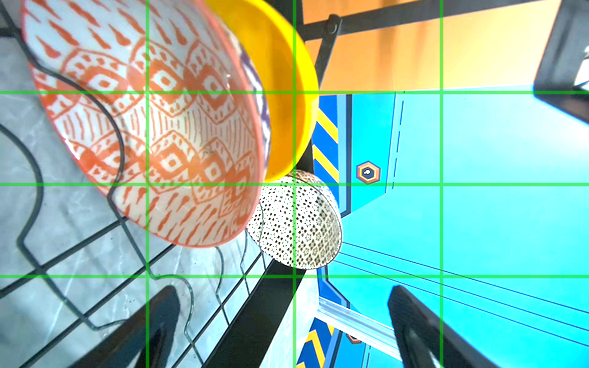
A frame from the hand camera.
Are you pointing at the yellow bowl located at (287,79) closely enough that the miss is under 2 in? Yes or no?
no

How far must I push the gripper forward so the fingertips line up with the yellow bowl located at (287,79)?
2.6 in

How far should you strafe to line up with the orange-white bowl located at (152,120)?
3.3 in left

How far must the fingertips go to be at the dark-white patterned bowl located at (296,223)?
6.9 in

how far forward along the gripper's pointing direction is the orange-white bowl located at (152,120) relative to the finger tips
2.8 in

